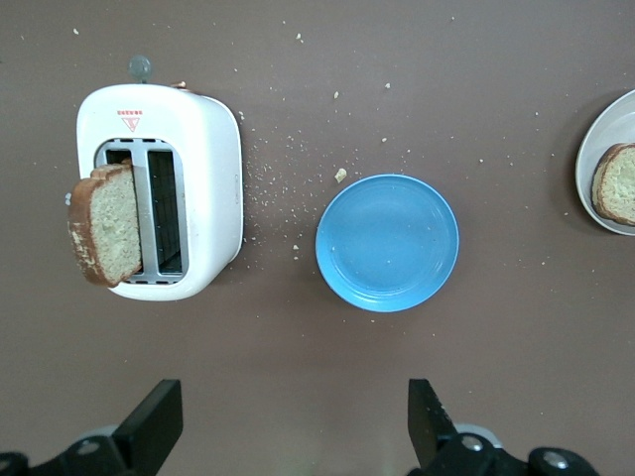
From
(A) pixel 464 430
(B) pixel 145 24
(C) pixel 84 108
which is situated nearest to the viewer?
(C) pixel 84 108

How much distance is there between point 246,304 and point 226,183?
0.212 meters

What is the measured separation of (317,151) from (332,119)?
0.151 feet

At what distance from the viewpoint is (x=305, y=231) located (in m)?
0.552

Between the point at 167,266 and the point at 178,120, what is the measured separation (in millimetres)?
156

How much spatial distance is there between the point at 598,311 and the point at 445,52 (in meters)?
0.444

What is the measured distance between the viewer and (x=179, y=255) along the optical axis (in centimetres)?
44.1

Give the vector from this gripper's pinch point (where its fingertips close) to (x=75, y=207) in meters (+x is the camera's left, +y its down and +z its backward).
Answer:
(0.190, -0.091, -0.148)

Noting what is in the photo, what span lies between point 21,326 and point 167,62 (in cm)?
46.6

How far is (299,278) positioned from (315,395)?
7.94 inches

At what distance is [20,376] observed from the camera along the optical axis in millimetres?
621

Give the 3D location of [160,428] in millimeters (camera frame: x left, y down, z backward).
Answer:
(55, 64, -130)

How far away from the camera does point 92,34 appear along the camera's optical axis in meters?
0.491

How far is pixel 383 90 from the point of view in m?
0.503

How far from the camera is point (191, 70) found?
500 millimetres

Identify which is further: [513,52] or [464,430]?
[464,430]

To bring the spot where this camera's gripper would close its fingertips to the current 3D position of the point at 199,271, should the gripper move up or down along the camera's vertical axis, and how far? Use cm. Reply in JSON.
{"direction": "up", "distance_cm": 3.2}

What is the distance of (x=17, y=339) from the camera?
1.983ft

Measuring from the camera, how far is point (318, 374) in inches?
24.02

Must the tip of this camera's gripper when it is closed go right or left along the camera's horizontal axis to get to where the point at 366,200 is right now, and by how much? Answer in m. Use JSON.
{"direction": "right", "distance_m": 0.073}

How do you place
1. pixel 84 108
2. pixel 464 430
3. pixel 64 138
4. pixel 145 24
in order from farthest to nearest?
pixel 464 430 → pixel 64 138 → pixel 145 24 → pixel 84 108

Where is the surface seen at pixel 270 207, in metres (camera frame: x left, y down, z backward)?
(0.071, -0.049, -0.544)

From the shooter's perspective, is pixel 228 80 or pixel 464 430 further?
pixel 464 430

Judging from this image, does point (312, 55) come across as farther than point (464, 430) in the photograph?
No

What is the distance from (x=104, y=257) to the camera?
0.337 metres

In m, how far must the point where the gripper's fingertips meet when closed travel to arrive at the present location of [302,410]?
0.510

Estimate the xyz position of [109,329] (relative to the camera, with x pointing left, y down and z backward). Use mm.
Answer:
(330, 137, -597)
